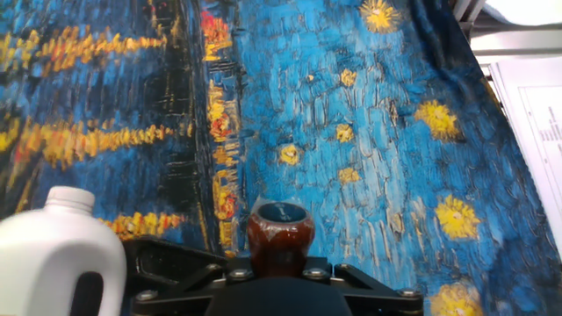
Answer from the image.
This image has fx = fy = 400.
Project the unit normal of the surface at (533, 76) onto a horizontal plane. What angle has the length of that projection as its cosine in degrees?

90 degrees

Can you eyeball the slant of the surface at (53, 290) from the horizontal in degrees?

79 degrees

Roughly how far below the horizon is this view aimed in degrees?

67 degrees

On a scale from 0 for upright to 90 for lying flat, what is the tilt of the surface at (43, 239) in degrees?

61 degrees

